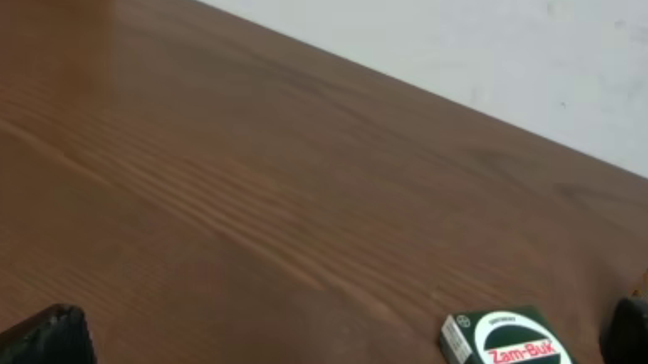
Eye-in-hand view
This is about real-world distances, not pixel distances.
- how far is it the spot at <10, 218> to the spot at <66, 24>
- Around 29.8 cm.
- Can you tell how far the spot at <0, 297> is from the camera?
- Estimated at 28.6 cm.
- What's the depth to the spot at <175, 255>?
- The depth is 33.7 cm.
- So how far away from us is the spot at <66, 24> in this picture?
- About 55.0 cm.
- What is the depth separation between the spot at <10, 218> and the spot at <621, 78>, the farther of the two?
- Around 20.7 cm deeper.
- Where along the depth axis is the spot at <432, 156>, counting from the camera?
- 50.6 cm or so.
- does the camera sit more than 100 cm from the spot at <266, 96>
True or false?
- false
